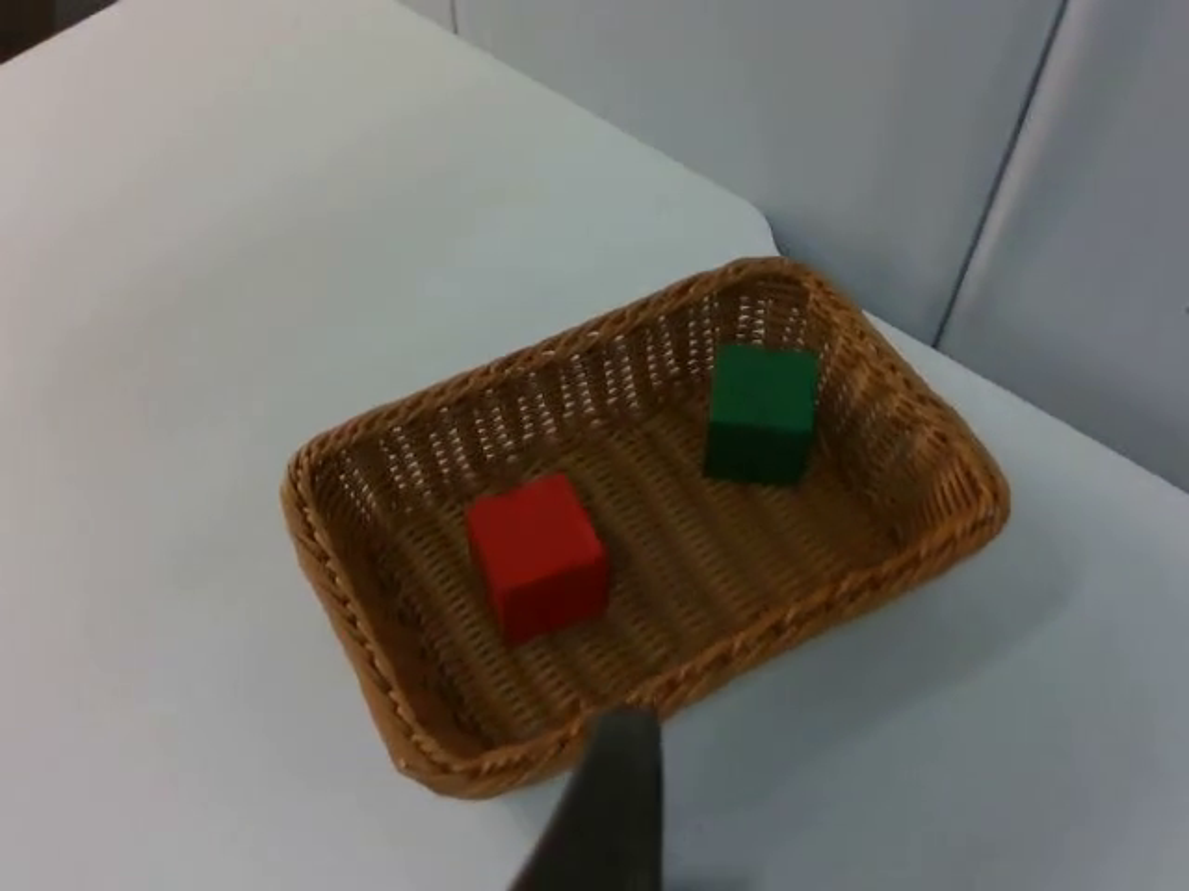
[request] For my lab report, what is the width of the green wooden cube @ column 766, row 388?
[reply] 5 cm
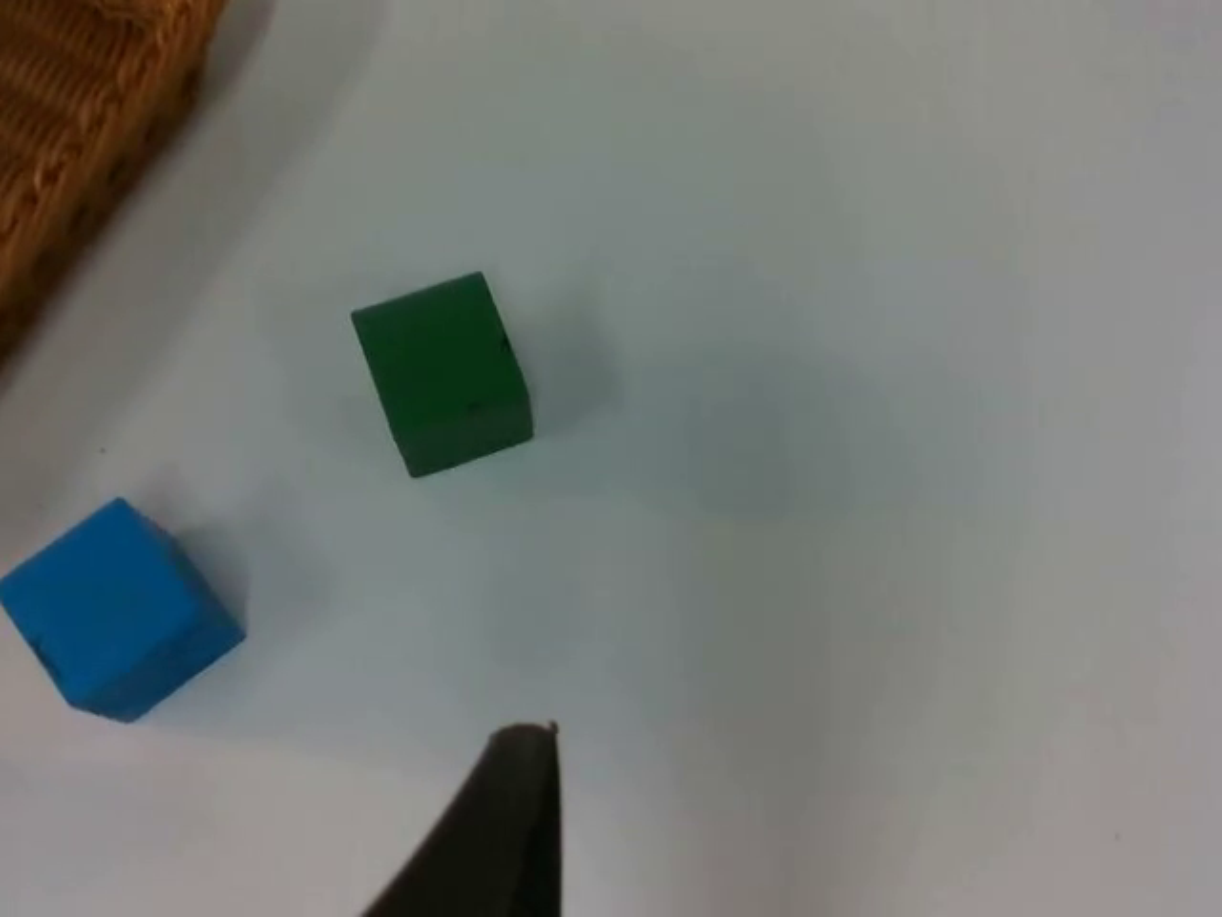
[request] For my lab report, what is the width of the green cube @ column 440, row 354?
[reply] 5 cm
